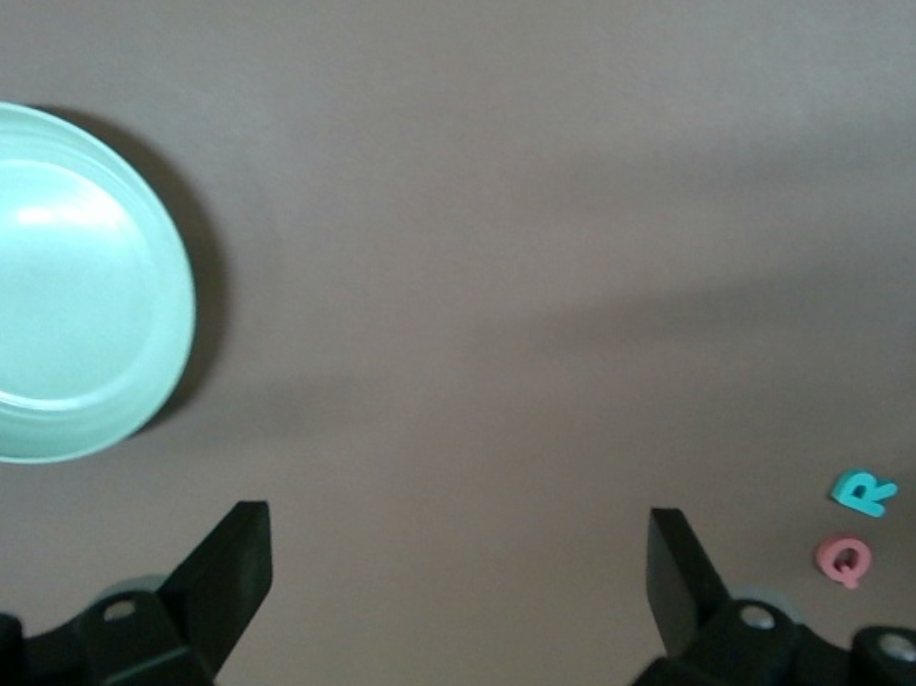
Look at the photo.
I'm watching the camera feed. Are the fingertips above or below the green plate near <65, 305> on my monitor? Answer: below
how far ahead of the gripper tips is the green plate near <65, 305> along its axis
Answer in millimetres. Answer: approximately 207 millimetres
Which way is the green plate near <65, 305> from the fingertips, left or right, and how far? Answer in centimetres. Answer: 24.1 centimetres left
